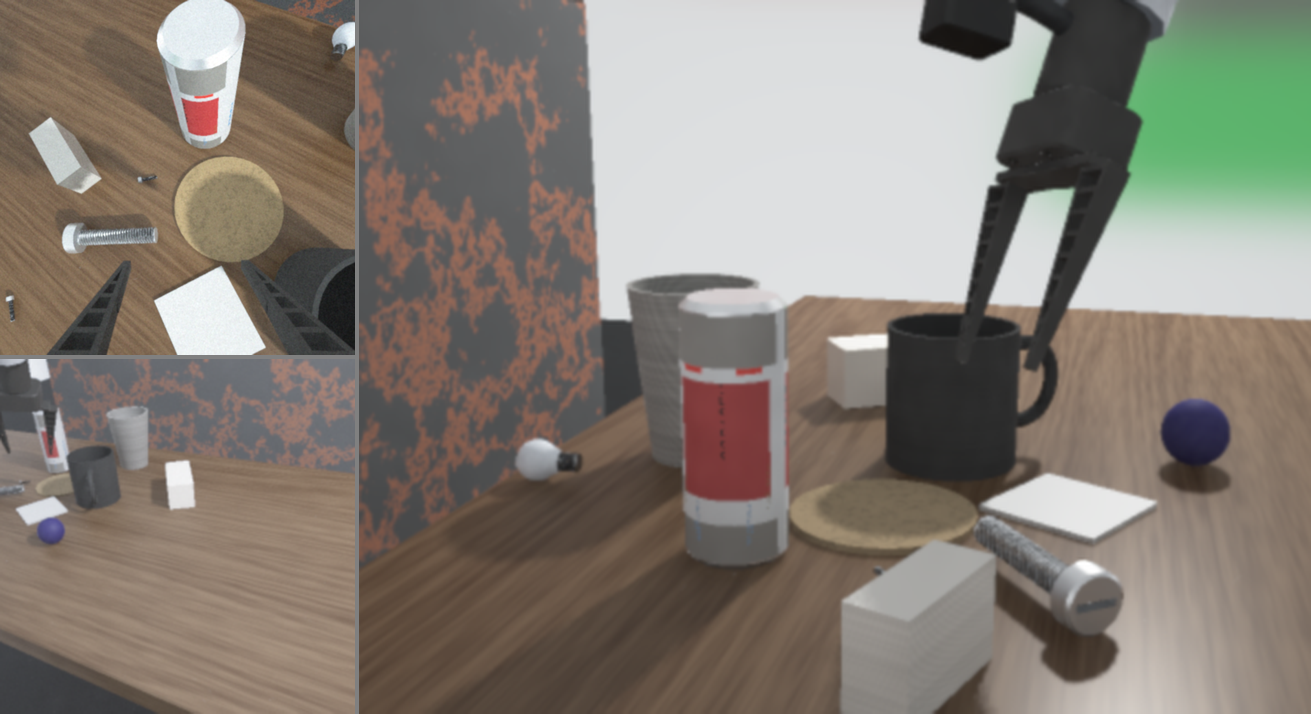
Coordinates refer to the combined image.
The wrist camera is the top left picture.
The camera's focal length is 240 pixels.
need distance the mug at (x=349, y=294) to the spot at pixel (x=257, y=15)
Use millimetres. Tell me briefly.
They're about 311 mm apart.
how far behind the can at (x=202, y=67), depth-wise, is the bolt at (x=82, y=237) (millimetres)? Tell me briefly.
Around 98 mm deeper.
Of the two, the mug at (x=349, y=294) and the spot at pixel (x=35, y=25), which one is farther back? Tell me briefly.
The spot at pixel (x=35, y=25) is the farther one.
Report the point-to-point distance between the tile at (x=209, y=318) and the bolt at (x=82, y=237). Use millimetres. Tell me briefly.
Roughly 142 mm.
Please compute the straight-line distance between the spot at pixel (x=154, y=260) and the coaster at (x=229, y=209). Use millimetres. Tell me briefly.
They're about 90 mm apart.
